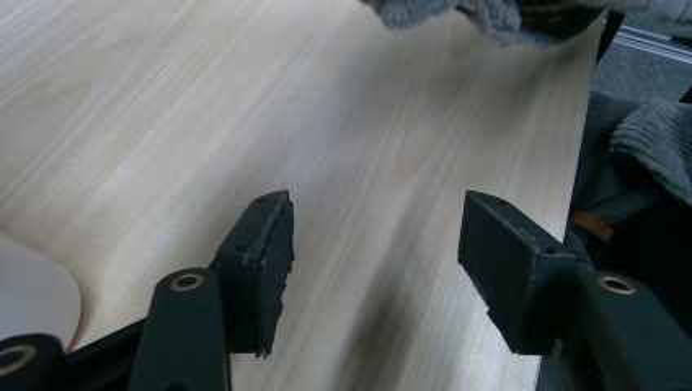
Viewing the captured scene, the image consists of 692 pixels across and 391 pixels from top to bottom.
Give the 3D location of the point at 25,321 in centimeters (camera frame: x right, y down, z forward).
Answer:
(-11.3, 4.5, 12.4)

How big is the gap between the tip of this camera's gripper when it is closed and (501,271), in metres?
0.04

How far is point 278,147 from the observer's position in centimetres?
16.6

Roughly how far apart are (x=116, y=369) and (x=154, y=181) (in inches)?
4.39

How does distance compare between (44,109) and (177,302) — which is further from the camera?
(44,109)

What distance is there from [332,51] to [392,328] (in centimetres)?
14.5

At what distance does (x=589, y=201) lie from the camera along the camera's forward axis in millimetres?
254

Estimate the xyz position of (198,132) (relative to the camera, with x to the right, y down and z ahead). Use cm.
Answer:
(-7.1, -3.0, 16.9)

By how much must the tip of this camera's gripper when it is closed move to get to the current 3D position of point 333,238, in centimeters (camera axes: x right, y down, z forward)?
(-1.5, 1.0, 3.3)

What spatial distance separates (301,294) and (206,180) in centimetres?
6.7

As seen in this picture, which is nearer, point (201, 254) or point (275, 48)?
point (201, 254)

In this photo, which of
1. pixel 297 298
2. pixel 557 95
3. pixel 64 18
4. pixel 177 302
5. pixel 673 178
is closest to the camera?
pixel 177 302

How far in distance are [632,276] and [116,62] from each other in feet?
1.12

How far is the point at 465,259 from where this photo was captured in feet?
0.34

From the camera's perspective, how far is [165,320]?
2.32 inches

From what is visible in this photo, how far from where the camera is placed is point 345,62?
0.621 feet

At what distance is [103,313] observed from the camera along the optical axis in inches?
5.23

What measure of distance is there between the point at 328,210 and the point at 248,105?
0.07m

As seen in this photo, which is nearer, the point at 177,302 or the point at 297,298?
the point at 177,302

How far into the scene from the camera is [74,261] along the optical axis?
0.14m

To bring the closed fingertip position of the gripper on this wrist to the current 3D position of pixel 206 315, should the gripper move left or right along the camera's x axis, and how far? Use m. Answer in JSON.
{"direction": "left", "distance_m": 0.033}

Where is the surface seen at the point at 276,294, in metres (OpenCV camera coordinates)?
(-0.017, 0.024, 0.085)

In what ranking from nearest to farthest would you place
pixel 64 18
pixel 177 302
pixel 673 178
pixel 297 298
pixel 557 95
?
pixel 177 302 → pixel 297 298 → pixel 557 95 → pixel 64 18 → pixel 673 178

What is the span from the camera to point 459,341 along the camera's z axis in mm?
130

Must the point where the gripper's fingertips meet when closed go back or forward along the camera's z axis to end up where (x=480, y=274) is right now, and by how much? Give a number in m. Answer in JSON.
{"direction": "back", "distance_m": 0.022}

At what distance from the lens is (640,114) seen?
25.5cm

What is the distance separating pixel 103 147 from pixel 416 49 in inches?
6.53
